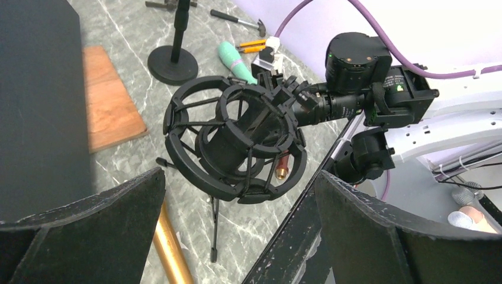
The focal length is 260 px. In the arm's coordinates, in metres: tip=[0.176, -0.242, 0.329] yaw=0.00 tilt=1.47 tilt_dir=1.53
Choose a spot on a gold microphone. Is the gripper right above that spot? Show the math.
Gold microphone: at (166, 242)
Where the gripper would land: (174, 254)
Offset right in the image ~ -0.014 m
Offset up in the image ~ 0.014 m
Image right, in the arm's axes = (cos(yaw), sin(yaw)) = (cos(0.00), sin(0.00)) = (1.000, 0.000)
Image up, in the arm's axes = (-sin(yaw), cos(yaw)) = (0.000, 1.000)
Move = offset right * image right + offset up * image up = -0.014 * (1.000, 0.000) + 0.014 * (0.000, 1.000) = (-0.014, 0.014) m
Target = tip + move = (0.176, -0.242) + (-0.014, 0.014) = (0.162, -0.228) m
Distance to move = sqrt((-0.014)**2 + 0.014**2) = 0.01980 m
Lined up (within 0.02 m)? 0.01980 < 0.02, so yes
